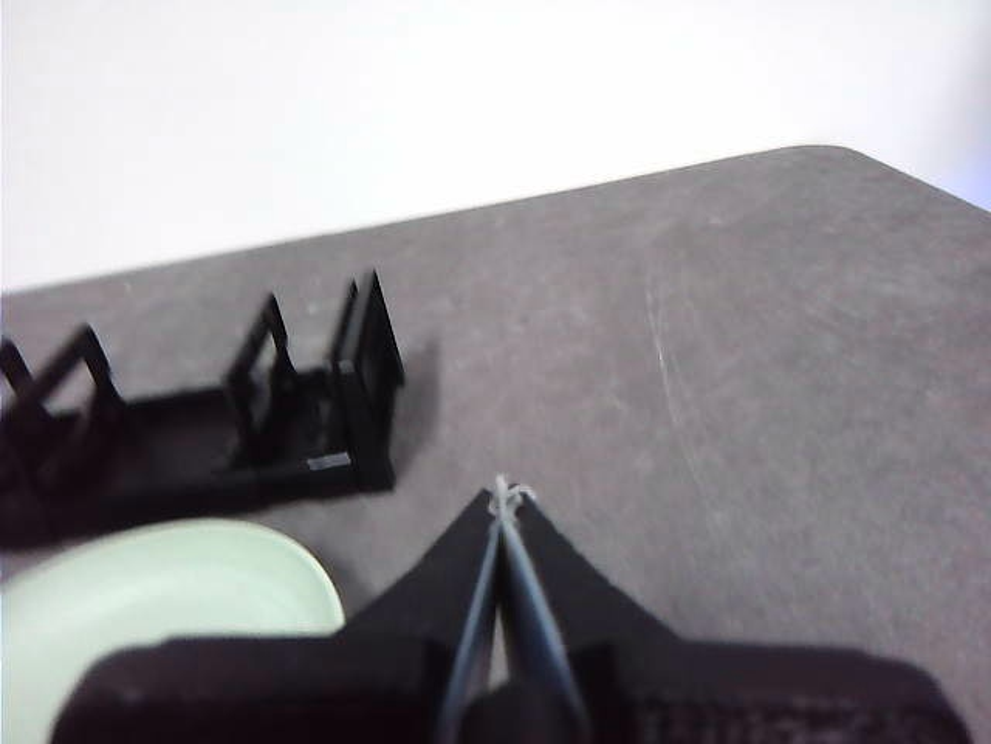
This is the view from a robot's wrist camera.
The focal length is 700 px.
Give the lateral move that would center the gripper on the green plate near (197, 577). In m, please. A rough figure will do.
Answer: left: 0.15 m
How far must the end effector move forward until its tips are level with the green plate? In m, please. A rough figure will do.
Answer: 0.16 m
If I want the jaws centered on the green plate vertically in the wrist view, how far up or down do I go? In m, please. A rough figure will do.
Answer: down: 0.14 m
